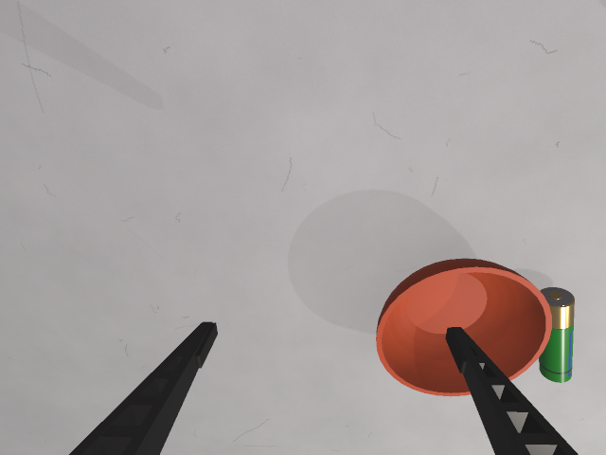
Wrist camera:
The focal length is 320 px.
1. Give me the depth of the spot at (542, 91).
Looks like 13.8 centimetres.
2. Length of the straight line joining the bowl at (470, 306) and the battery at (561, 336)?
Best guess: 5.3 centimetres.
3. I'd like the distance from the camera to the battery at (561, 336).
That's 17.5 centimetres.
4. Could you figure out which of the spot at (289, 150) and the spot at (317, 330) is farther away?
Farther: the spot at (317, 330)
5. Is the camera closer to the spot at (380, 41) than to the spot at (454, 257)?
yes
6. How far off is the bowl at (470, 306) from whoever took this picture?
It's roughly 19.0 centimetres from the lens.
